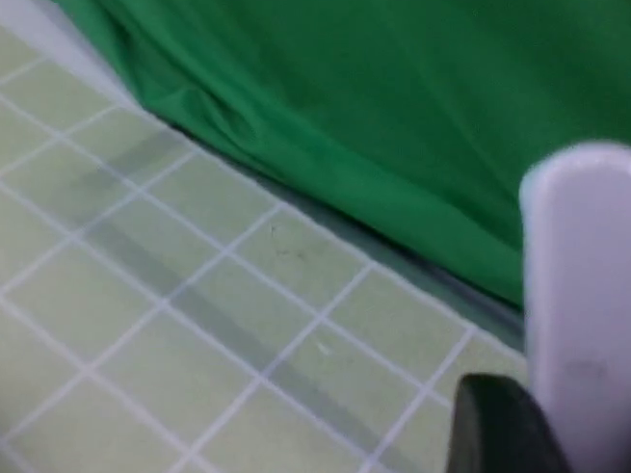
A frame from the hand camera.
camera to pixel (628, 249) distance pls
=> Roughly 108 millimeters.
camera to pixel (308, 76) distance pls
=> Roughly 401 millimeters.
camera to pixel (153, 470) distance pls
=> Roughly 287 millimeters.
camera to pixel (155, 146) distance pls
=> Roughly 400 millimeters.
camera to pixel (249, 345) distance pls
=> Roughly 331 millimeters.
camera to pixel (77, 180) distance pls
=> Roughly 373 millimeters.
